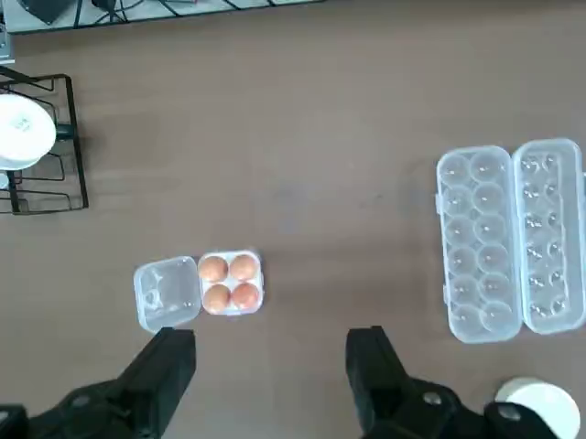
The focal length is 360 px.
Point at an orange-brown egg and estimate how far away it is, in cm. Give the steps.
Location: (216, 297)
Endpoints: (206, 309), (227, 288)
Span in the image = √((227 - 206)² + (309 - 288)²) = 30 px
Real span ≈ 4.6 cm
Depth = focal length · real span / span in the image = 360 · 4.6 / 30 = 55.2 cm
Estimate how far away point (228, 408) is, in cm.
62.6
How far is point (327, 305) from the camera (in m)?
0.602
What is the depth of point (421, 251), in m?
0.585
